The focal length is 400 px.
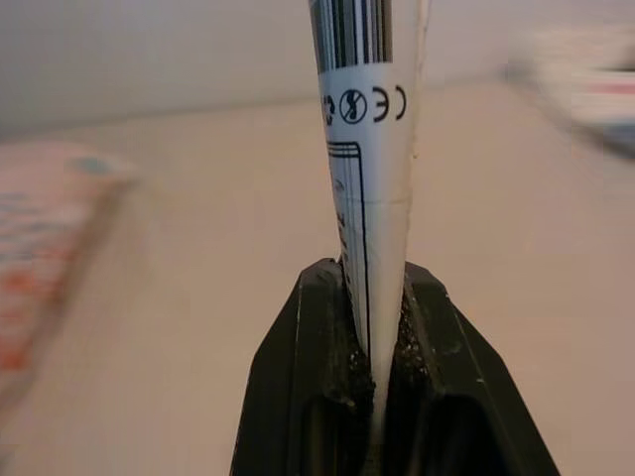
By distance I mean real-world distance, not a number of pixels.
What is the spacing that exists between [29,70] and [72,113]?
0.362 ft

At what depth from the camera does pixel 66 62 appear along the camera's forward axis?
0.86 metres

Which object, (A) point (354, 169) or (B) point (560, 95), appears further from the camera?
(B) point (560, 95)

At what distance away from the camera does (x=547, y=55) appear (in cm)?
85.8

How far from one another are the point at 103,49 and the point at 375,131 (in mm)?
980

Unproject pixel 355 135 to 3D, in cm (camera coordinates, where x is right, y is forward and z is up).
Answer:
(0.6, 6.3, 1.5)

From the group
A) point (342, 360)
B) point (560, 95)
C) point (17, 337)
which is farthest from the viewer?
point (560, 95)

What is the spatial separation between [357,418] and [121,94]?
3.342 feet

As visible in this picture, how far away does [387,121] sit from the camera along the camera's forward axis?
0.203ft

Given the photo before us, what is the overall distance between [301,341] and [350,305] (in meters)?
0.01

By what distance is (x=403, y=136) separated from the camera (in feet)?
0.20

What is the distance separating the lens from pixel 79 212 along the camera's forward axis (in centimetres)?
55.1

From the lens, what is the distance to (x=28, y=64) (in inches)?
33.82

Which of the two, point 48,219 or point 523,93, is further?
point 523,93

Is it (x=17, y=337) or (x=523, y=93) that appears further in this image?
(x=523, y=93)

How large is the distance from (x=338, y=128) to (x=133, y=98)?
0.99 m

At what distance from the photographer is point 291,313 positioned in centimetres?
6.9

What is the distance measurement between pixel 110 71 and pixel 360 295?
99.8 centimetres

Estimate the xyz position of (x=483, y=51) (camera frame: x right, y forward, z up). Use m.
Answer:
(0.370, 0.889, 0.404)

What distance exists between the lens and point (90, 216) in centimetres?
56.9

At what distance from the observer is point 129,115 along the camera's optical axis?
3.036ft

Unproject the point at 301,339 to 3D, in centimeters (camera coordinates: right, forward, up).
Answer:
(-0.2, 6.4, -1.7)

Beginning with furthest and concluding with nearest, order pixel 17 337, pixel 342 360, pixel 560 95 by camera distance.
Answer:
1. pixel 560 95
2. pixel 17 337
3. pixel 342 360
